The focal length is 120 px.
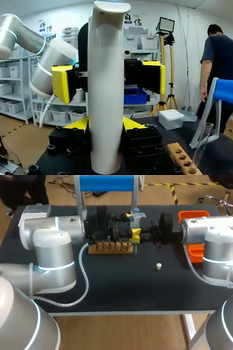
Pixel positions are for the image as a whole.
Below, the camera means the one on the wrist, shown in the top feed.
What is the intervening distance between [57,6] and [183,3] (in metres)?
3.02

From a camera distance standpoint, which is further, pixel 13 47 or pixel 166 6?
pixel 166 6

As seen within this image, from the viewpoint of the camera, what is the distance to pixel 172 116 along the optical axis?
1.866 feet

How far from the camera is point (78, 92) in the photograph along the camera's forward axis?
1887 millimetres

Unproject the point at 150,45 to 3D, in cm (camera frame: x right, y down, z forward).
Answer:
(55.8, -65.6, 180.8)

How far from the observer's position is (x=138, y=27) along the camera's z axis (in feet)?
7.40

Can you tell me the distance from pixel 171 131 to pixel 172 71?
1644 millimetres

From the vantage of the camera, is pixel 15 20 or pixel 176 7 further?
pixel 176 7

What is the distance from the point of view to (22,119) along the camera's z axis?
1984 millimetres

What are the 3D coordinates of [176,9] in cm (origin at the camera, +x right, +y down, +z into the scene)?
(147.6, -177.2, 219.7)

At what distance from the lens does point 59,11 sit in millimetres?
2196

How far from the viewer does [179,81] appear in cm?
240.0

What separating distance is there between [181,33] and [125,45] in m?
1.50

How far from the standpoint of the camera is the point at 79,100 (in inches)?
75.56

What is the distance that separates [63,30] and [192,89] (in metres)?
2.96

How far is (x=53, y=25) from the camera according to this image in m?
2.24

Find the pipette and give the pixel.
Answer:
(105, 83)

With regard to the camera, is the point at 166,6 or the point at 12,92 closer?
the point at 166,6

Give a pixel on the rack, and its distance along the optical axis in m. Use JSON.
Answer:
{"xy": [183, 161], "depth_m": 0.225}

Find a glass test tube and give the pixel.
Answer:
(201,140)
